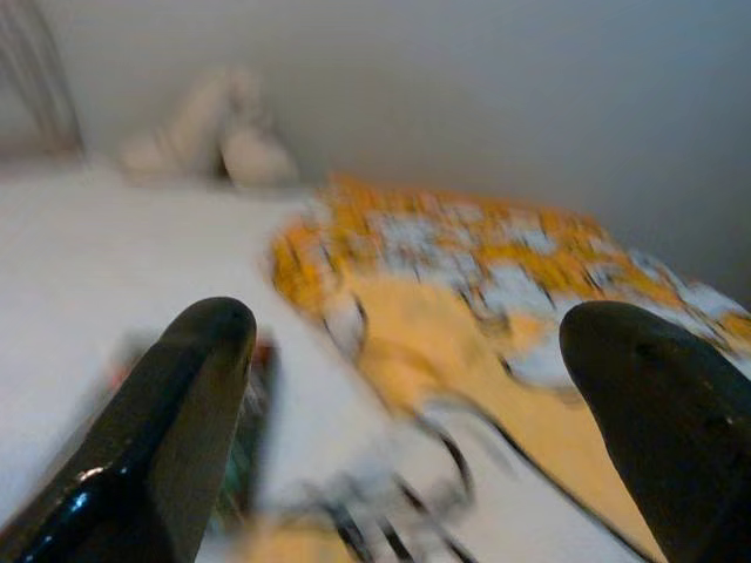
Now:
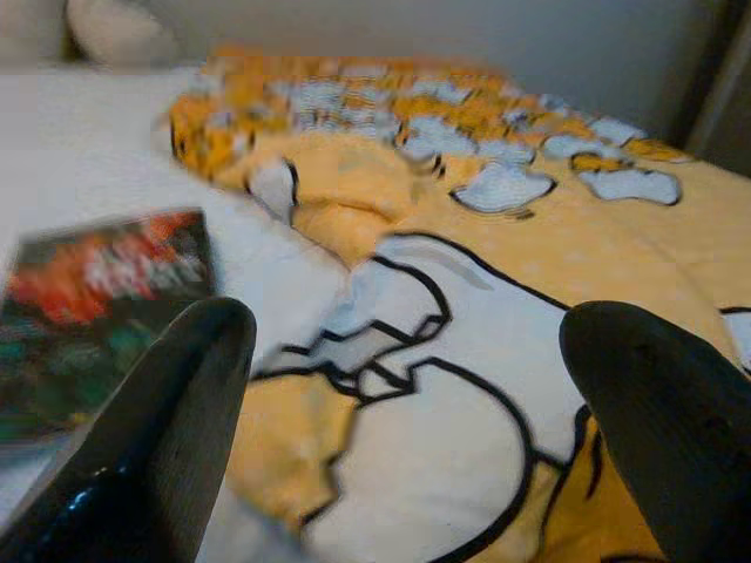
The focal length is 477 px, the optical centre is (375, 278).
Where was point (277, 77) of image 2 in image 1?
[380, 211]
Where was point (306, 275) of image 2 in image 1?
[356, 419]
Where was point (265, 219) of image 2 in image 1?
[335, 359]
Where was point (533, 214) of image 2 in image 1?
hidden
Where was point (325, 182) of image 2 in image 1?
[390, 328]
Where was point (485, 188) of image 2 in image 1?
[542, 360]
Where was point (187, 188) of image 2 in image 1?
[275, 313]
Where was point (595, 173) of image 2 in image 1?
hidden
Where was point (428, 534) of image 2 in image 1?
out of view
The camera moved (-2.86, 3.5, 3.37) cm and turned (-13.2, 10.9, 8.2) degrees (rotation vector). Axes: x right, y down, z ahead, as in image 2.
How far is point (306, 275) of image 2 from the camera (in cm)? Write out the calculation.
Match in image 1: (356, 419)
Lens distortion: small
Corrected for the turn = (356, 419) rotated by (13.2, -10.9, -8.2) degrees = (278, 315)
Shift in y = 315 - 275 = 40 px
Pixels from centre = 315 - 278 = 37 px
Depth = (focal length * move down - pixels from centre * move ahead) / shift = (477 * 3.5 - 37 * 3.37) / 40 = (1669.5 - 124.69) / 40 = 1544.81 / 40 = 38.6 cm
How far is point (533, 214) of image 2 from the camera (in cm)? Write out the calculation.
Match in image 1: hidden, so can't triangulate
Depth ~ 36.9 cm
